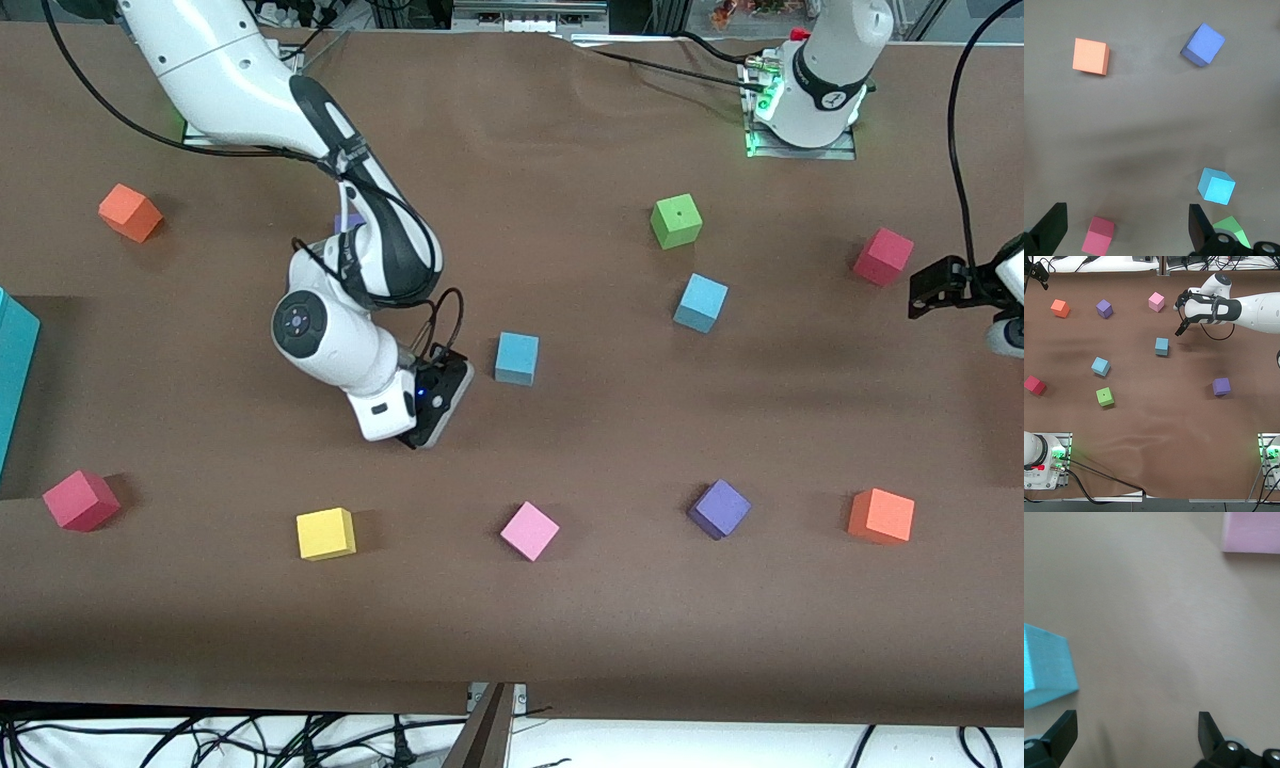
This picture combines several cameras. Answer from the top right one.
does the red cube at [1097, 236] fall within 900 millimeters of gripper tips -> yes
